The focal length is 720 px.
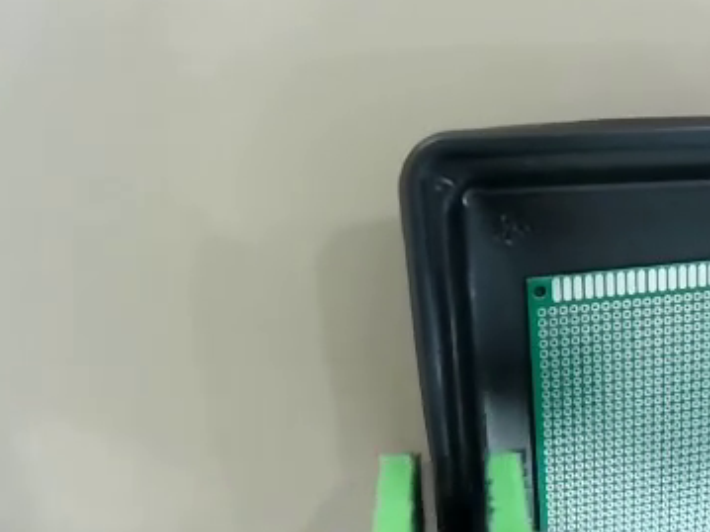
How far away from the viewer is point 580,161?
0.420 ft

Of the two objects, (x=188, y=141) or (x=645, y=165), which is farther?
(x=188, y=141)

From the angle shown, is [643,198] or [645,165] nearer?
[645,165]

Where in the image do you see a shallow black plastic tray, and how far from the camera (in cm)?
[449, 390], 13.6 cm

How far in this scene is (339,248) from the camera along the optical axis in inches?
6.33

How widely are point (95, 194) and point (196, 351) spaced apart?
4.5 cm

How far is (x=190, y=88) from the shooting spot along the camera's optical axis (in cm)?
15.6

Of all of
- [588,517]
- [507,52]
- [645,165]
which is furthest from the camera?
[588,517]

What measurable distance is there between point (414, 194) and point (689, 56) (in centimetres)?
7.5

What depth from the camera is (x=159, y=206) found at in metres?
0.163

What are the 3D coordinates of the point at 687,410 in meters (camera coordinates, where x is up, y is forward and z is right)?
(-0.036, 0.160, 0.082)

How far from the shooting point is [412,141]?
0.154 metres

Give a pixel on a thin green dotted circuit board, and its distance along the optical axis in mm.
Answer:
(685, 434), 162 mm

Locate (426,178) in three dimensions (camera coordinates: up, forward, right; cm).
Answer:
(1.5, 12.6, 1.2)

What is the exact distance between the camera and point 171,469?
177mm

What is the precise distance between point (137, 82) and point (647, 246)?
12.4 centimetres

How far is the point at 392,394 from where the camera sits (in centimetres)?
16.7

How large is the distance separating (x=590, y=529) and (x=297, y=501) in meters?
0.076

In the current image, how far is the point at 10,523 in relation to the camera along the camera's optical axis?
187 mm
